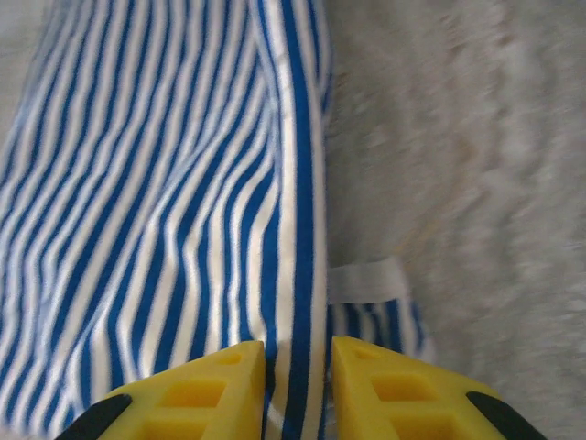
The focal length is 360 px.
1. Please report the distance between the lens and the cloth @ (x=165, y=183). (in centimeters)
I'd estimate 17.3 centimeters.
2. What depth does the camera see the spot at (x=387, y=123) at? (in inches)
Its depth is about 5.9 inches.
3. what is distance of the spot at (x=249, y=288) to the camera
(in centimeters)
Approximately 13.8 centimeters.
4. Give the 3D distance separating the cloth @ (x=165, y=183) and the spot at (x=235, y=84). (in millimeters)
About 60 millimeters apart.
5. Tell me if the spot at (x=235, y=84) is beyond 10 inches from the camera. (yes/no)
no
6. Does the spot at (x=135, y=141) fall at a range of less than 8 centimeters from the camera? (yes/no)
no
